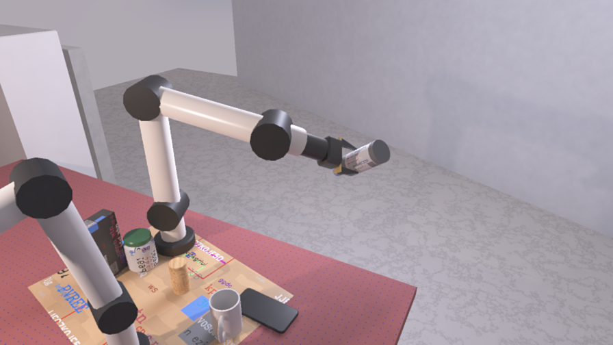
Q1. What's the camera depth reading for the bottle at (366, 157)? (Unit: mm) Roughly is fine. Tell me briefly.
A1. Around 923 millimeters.

Q2. Where along the depth axis is the phone at (267, 311), counting from the camera? (Unit: mm) Roughly is fine. Tell me briefly.
A2. Approximately 904 millimeters.

Q3. Which one is more distant from the lens: the surface at (161, 126) or the surface at (561, 76)? Tell me briefly.
A3. My answer is the surface at (561, 76).

Q4. Based on this photo, what's the distance between the jar at (140, 250) and the cylinder at (179, 276)? (Unit: mm) Roughly is fine. Tell me briefly.
A4. I get 144 millimeters.

Q5. Depth to the cylinder at (179, 276), please. (Unit: mm) Roughly is fine. Tell me briefly.
A5. The depth is 931 millimeters.

Q6. Next: the surface at (167, 255) or the surface at (428, 283), which is closer to the camera? Tell me briefly.
A6. The nearer one is the surface at (167, 255).

Q7. Let me know the depth of the surface at (291, 307). (Unit: mm) Roughly is fine. Tell me briefly.
A7. 916 millimeters from the camera.

